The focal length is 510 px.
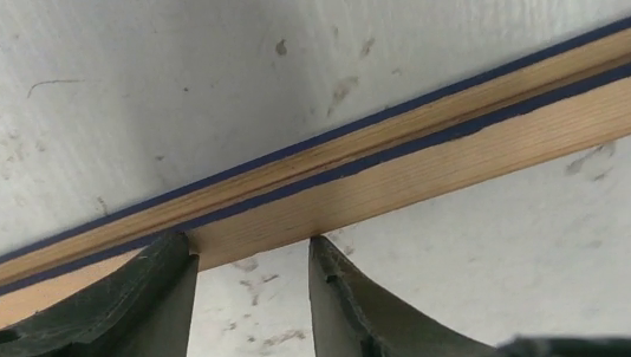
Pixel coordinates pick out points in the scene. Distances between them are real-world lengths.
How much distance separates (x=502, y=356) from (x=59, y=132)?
151 mm

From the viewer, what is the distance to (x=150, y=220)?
0.166 metres

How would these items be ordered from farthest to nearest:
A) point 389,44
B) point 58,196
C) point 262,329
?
point 262,329 → point 58,196 → point 389,44

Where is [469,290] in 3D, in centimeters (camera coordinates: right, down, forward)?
(5.2, 3.8, 18.1)

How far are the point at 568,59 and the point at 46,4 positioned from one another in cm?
13.9

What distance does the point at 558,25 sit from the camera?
135 mm

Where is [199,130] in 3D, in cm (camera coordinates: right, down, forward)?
(-3.5, -1.4, 15.0)

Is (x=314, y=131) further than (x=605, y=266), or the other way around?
(x=605, y=266)

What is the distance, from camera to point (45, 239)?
0.566 feet

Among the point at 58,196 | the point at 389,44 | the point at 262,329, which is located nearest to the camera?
the point at 389,44

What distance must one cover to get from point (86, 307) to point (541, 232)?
13.8 centimetres

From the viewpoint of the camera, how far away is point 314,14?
13.4 cm

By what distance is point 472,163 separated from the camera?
0.154 m

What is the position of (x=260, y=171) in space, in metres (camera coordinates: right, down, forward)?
(-0.017, -0.002, 0.157)

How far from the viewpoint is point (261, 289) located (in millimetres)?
182

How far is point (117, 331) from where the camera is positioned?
0.248ft

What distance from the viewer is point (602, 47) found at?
13.7 centimetres

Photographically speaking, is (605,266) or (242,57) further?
(605,266)

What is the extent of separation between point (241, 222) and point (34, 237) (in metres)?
0.076

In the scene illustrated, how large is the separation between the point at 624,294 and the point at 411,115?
100mm

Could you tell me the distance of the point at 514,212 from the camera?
0.164m

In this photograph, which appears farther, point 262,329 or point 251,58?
point 262,329
